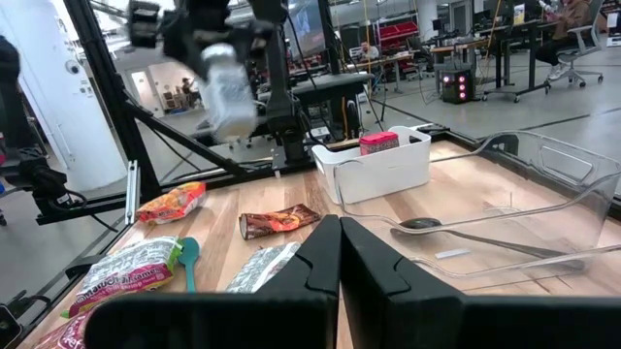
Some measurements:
Q1. Could you tell me the side and height adjustment to line the gripper up with the can?
A1. Just 10.6 cm to the left and 1.9 cm up.

Q2. Along the gripper's pointing direction, how far is the fingertip plane from the can?
A2. 27.7 cm forward.

